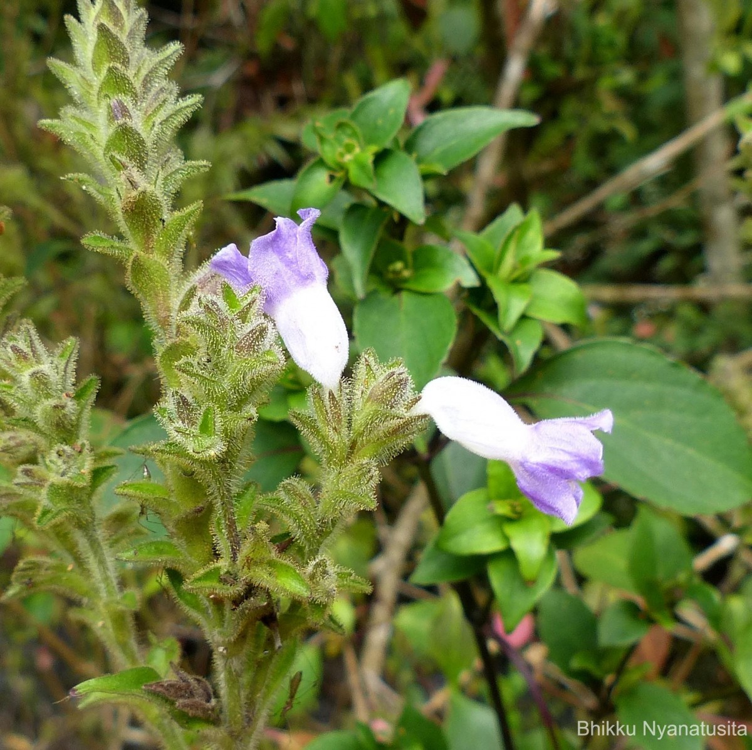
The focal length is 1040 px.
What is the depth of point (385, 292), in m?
0.19
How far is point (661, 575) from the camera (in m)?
0.23
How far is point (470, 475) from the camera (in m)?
0.22
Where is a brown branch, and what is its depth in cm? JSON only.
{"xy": [390, 584], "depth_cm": 30.3}
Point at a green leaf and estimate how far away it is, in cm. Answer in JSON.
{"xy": [462, 134], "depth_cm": 19.7}
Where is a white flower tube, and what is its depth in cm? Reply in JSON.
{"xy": [521, 442], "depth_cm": 15.2}
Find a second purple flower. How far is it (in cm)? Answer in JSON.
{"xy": [293, 294], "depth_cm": 15.6}
